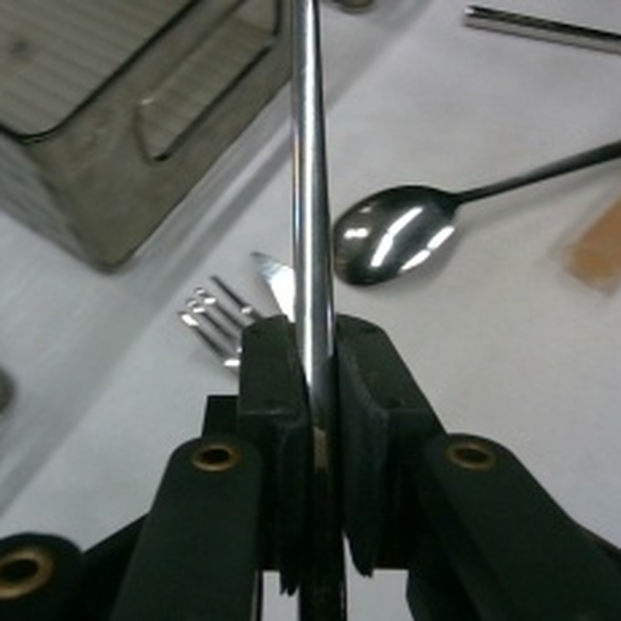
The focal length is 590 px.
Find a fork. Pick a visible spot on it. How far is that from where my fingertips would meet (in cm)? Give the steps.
Where the fingertips would meet: pixel (310, 361), depth ≈ 11.4 cm
Fork: pixel (219, 321), depth ≈ 21.9 cm
Ahead = object depth − fingertip depth = 21.9 − 11.4 = 10.5 cm
Right of the fingertips ≈ -2.5 cm
Down from the fingertips ≈ -0.8 cm
Distance = √(ahead² + right² + down²) = √(10.5² + (-2.5)² + (-0.8)²) = 10.8 cm
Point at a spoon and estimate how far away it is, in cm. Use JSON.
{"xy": [388, 232], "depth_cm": 22.1}
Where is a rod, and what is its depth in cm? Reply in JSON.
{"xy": [321, 592], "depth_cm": 8.3}
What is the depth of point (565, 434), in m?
0.193
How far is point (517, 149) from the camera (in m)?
0.246
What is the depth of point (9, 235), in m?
0.243
